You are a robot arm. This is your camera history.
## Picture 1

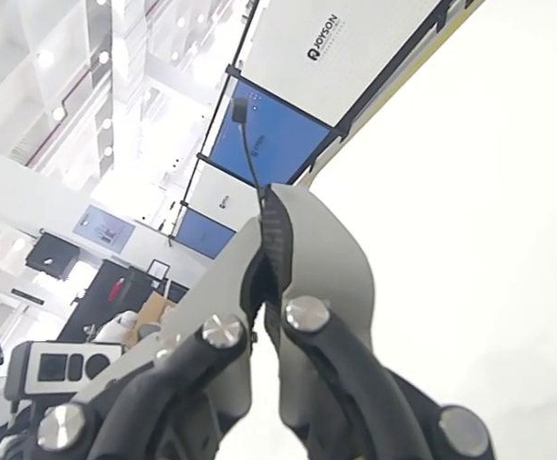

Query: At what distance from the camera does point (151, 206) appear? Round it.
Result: 8.4 m
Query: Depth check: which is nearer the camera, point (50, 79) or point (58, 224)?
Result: Point (58, 224)
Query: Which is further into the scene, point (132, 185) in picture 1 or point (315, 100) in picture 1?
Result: Point (132, 185) in picture 1
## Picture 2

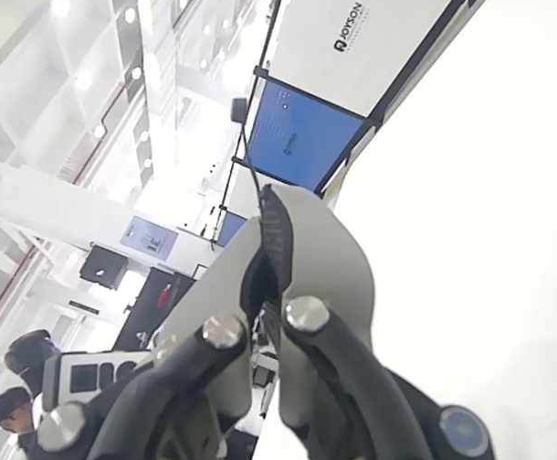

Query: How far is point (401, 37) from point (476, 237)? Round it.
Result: 2.8 m
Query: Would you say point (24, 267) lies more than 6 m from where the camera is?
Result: Yes
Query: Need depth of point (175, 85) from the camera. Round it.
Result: 9.1 m
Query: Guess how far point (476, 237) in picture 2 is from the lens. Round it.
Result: 0.3 m
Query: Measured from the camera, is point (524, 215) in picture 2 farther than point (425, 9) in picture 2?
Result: No
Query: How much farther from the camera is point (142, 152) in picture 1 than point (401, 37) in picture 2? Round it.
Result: 6.1 m
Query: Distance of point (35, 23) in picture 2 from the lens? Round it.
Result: 6.3 m
